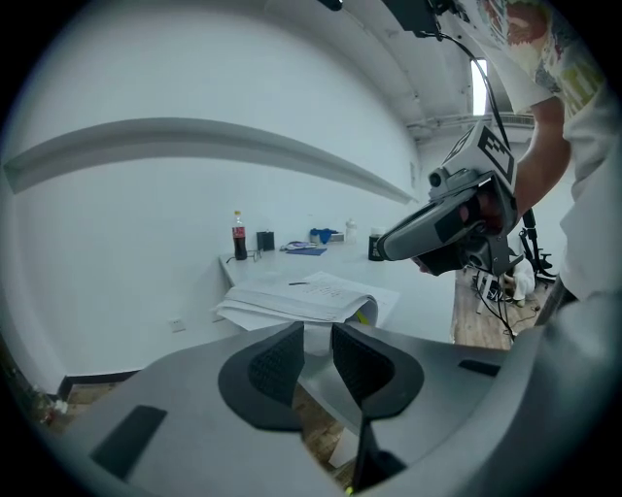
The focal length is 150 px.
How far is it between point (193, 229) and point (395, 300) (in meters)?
0.966

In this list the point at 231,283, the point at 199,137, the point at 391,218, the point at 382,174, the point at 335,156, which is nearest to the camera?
the point at 231,283

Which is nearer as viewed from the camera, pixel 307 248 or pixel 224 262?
pixel 224 262

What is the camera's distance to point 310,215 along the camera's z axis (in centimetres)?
120.0

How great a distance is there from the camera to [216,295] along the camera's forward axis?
80.0 centimetres

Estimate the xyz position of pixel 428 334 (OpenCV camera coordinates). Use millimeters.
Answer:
(188, 142, 189)

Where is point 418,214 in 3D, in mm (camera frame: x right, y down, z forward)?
(123, -42, 152)

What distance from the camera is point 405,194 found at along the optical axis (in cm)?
238.3

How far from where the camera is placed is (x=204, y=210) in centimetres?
70.8

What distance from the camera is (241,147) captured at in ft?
2.530

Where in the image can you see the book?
(300, 296)

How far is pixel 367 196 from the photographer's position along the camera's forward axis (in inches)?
68.47

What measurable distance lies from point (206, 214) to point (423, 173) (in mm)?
4178

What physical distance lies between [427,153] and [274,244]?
4.051m

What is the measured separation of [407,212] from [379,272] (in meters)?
3.051

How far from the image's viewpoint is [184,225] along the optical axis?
64.6 cm

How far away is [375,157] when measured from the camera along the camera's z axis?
1493 millimetres

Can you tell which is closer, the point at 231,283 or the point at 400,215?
the point at 231,283
